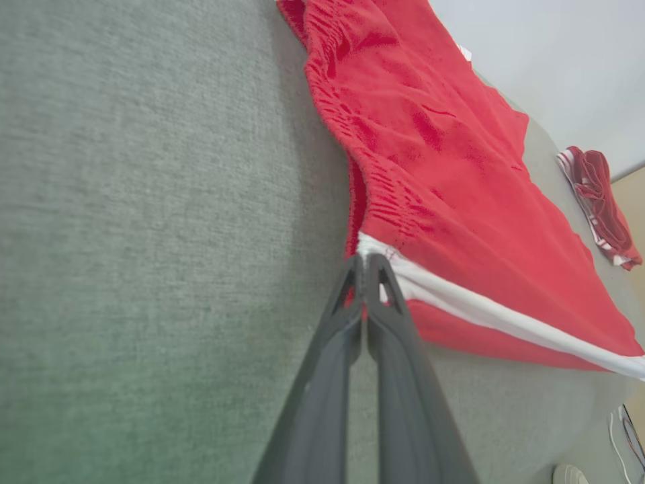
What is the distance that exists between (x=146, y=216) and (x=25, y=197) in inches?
1.22

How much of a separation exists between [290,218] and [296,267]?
2.3cm

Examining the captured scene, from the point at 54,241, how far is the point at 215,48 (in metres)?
0.12

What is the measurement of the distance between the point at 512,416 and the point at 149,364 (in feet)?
0.71

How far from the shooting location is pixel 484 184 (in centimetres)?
24.2

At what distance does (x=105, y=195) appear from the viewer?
110mm

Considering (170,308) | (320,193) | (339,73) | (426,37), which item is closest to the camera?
(170,308)

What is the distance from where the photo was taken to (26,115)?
0.11 m

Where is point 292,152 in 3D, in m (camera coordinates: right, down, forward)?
(-0.014, -0.044, 0.165)

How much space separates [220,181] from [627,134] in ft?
3.98

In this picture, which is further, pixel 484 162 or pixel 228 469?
pixel 484 162

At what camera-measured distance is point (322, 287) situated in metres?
0.14

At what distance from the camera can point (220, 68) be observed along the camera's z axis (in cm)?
16.1

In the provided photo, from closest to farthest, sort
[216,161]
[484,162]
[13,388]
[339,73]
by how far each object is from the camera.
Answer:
[13,388]
[216,161]
[339,73]
[484,162]

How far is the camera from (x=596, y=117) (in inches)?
30.55

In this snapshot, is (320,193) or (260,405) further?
(320,193)

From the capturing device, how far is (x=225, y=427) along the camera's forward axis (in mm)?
105

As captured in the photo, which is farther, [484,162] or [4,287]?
[484,162]

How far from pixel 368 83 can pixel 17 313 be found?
0.21 m

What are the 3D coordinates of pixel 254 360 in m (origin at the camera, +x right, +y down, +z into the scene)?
(-0.024, 0.042, 0.116)

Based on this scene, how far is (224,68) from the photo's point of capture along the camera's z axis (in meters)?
0.16

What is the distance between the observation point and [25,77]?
0.11m

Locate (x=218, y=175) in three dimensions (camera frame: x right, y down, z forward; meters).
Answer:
(-0.041, -0.026, 0.136)
